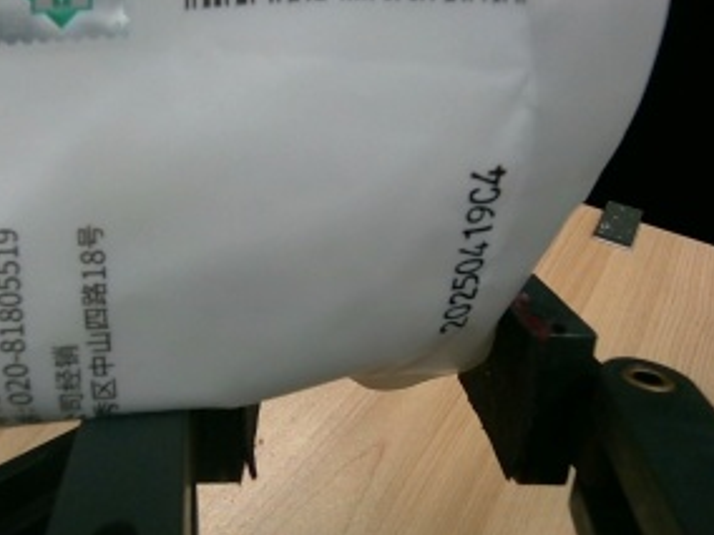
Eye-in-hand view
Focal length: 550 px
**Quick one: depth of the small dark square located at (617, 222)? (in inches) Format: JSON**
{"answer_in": 13.3}

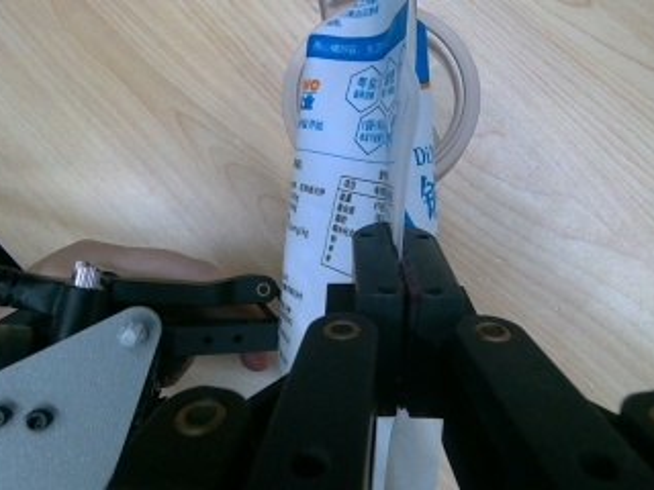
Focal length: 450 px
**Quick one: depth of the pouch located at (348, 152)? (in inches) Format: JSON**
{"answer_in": 5.3}

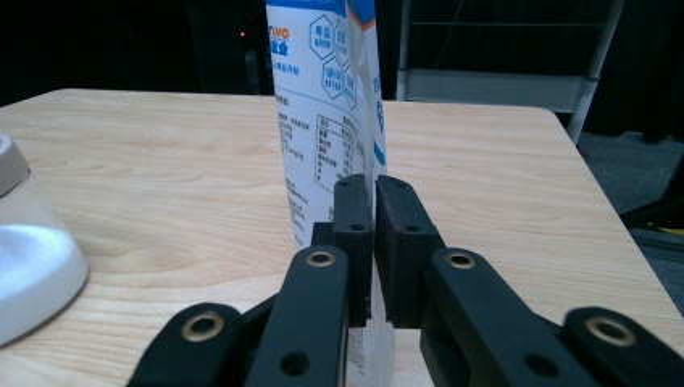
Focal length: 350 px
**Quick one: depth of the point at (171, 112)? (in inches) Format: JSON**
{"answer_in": 19.2}

